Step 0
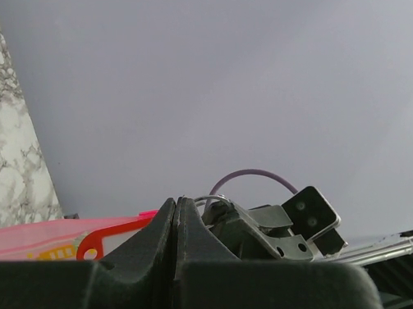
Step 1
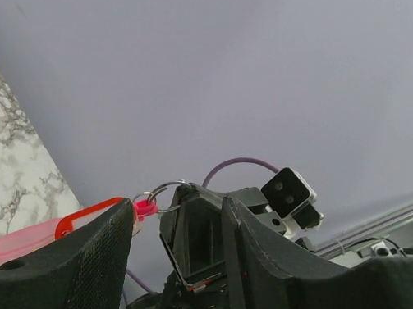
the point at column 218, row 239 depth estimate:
250 millimetres
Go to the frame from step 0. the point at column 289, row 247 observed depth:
241 millimetres
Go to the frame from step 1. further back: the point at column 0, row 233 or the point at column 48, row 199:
the point at column 48, row 199
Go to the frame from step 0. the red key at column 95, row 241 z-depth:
158 millimetres
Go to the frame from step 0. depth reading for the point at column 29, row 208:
476 millimetres
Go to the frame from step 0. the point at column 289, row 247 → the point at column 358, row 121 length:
606 millimetres
